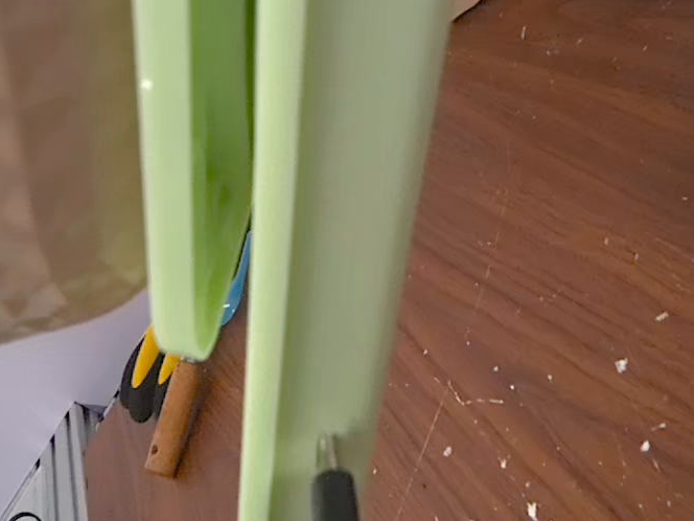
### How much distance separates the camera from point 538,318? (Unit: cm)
Approximately 32.5 cm

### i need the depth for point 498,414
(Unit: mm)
Approximately 321 mm

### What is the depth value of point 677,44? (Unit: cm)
Approximately 33.4 cm

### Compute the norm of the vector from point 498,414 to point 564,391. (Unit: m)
Approximately 0.034 m

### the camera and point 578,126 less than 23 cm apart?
No

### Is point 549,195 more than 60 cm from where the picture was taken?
No

